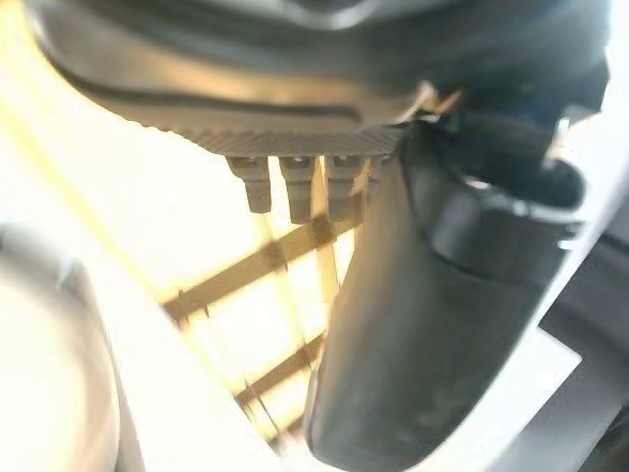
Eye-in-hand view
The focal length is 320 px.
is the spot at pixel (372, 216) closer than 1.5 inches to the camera no
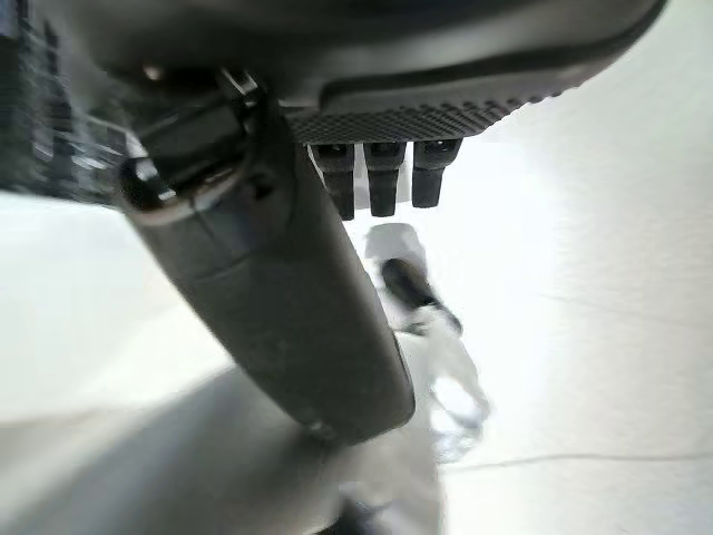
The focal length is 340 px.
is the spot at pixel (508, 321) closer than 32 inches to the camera yes
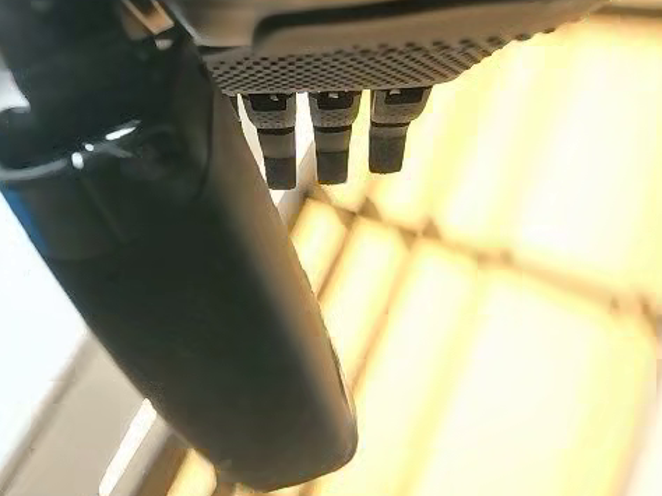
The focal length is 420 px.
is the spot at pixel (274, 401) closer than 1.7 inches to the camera no
